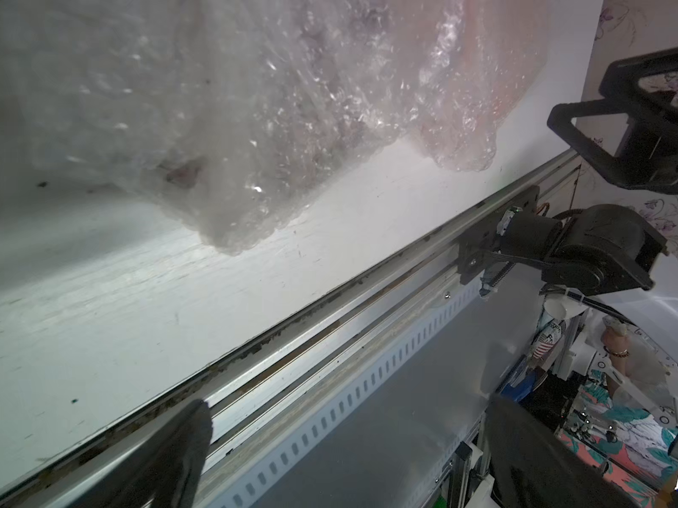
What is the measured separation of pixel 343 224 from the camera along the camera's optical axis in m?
0.220

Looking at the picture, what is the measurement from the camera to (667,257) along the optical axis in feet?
0.902

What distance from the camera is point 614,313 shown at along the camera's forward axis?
1.028 feet

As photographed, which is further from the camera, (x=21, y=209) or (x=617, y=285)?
(x=617, y=285)

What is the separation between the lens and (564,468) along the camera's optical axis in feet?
0.202

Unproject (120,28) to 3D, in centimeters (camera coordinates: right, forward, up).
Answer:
(-6.3, 8.5, 6.2)

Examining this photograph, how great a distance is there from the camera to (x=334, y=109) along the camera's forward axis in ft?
0.460

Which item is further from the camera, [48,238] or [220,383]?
[220,383]

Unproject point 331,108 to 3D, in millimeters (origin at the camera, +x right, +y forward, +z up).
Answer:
(-3, 139, 67)

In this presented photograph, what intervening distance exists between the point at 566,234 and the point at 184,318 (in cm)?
37.9

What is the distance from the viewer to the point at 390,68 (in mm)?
143

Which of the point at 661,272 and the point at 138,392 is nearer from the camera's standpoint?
the point at 138,392

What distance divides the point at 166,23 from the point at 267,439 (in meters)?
0.261

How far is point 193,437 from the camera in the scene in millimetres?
87

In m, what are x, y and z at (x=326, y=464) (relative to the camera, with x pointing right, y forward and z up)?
(-0.012, 0.309, -0.212)

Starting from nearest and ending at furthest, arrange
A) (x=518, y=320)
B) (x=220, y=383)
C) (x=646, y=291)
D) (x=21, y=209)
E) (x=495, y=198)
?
(x=21, y=209) < (x=220, y=383) < (x=646, y=291) < (x=495, y=198) < (x=518, y=320)

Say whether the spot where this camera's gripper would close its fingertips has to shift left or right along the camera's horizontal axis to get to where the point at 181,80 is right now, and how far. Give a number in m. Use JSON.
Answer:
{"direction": "left", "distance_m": 0.057}

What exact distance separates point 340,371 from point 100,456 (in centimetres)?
17.1

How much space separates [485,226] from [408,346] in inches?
6.75

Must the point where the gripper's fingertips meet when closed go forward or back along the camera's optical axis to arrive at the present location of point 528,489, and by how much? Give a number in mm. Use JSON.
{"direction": "back", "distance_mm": 20}

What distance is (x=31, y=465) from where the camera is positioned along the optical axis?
5.95 inches

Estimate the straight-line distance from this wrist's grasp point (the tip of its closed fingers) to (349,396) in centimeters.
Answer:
21.8

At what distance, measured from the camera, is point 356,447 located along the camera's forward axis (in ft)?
1.102

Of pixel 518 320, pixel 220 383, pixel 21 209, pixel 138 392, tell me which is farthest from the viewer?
pixel 518 320

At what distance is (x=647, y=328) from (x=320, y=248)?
1.125 ft

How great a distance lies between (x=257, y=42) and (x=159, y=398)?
19.0cm

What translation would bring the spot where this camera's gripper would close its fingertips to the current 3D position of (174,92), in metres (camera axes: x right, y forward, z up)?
(-0.060, 0.002, 0.100)
